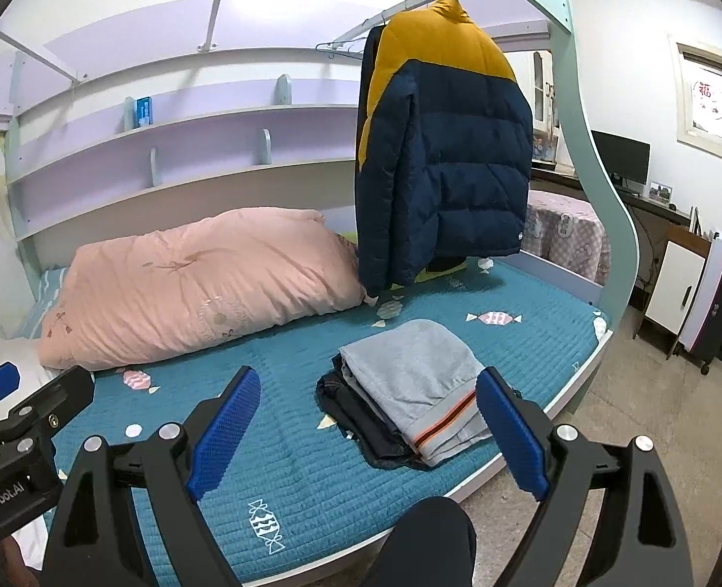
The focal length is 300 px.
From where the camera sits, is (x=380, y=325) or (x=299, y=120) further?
(x=299, y=120)

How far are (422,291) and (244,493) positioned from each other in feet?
2.531

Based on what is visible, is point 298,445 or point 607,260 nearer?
point 298,445

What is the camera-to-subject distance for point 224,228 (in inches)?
31.47

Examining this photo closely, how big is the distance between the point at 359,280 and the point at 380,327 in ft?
0.441

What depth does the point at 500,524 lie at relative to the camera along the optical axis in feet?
2.313

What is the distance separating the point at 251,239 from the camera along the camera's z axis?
75.2cm

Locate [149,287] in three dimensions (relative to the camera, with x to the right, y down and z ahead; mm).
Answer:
(-524, -13, 627)

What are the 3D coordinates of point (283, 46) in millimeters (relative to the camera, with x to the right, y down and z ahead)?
(-337, -1055, 960)

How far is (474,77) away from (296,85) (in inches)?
32.49

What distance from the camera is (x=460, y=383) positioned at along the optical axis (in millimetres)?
517

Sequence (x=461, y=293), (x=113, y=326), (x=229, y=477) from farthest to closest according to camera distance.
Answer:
(x=461, y=293), (x=113, y=326), (x=229, y=477)

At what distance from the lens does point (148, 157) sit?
0.890 m

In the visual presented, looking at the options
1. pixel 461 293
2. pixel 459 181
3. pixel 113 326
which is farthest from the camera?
pixel 461 293

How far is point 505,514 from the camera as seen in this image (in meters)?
0.730

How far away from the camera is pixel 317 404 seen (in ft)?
1.857

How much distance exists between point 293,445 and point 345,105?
121.4 cm

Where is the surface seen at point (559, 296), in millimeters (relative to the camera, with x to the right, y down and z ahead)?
(695, 10, 916)

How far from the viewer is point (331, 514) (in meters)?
0.363

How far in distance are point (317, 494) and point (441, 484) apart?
0.192 metres

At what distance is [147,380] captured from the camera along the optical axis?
0.593m

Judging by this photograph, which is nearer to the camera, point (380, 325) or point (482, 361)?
point (482, 361)

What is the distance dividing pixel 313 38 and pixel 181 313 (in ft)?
4.124
